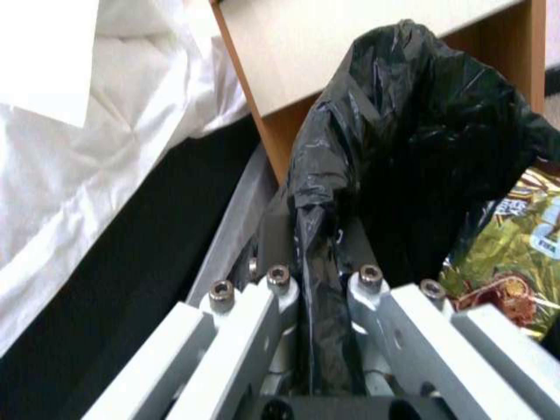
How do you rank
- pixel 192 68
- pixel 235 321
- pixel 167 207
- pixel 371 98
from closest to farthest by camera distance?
pixel 235 321 → pixel 371 98 → pixel 192 68 → pixel 167 207

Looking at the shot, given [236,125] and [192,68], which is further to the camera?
[236,125]

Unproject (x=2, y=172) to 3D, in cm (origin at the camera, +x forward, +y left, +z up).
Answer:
(21.5, 21.3, 2.0)

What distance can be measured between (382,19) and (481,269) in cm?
27.2

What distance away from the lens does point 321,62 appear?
1.366 feet

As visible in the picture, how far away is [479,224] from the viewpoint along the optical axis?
0.205 meters

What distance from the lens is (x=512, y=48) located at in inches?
14.99

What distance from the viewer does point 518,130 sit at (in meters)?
0.175

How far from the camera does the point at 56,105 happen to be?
8.36 inches

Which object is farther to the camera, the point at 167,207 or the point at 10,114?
the point at 167,207

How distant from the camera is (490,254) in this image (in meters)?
0.204

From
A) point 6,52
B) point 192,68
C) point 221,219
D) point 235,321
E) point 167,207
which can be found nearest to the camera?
point 235,321

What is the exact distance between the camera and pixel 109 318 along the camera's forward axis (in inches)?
12.39

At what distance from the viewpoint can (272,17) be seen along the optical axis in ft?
1.345

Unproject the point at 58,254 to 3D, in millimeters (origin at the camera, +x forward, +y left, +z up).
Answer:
(245, 193, -30)

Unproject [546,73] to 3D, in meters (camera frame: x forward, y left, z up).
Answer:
(0.602, -0.574, 0.217)

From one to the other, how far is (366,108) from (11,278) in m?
0.270

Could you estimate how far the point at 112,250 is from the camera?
0.327 metres

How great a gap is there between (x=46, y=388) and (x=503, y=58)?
0.634 meters

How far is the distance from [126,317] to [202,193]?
0.187 metres

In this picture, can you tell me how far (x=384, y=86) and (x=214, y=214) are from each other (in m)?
0.388

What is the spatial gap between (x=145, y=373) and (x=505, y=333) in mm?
87

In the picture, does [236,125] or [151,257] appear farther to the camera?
[236,125]
